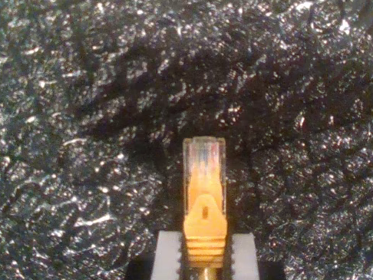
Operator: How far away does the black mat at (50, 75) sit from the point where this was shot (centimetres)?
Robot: 13.7
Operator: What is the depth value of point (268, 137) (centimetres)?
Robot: 14.0
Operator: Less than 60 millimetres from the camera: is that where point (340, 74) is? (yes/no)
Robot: no
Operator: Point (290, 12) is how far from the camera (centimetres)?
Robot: 13.1
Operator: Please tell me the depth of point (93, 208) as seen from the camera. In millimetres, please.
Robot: 149
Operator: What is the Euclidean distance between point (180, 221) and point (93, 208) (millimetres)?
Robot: 28
